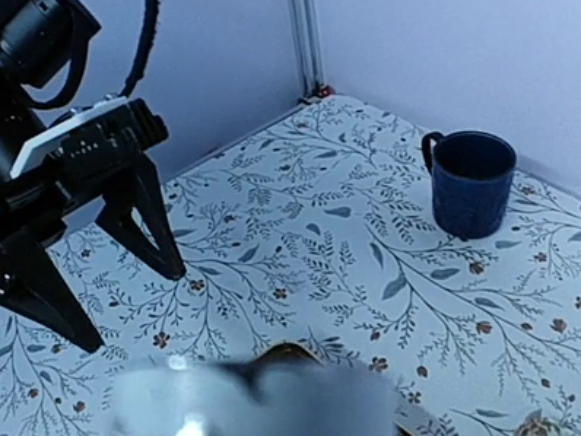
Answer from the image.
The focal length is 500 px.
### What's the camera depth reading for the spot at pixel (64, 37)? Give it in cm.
26.7cm

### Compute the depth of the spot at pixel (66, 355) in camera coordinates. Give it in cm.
46.0cm

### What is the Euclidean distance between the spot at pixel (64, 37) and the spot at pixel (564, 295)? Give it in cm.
48.2cm

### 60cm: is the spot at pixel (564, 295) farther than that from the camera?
No

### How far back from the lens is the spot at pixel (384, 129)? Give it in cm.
70.0cm

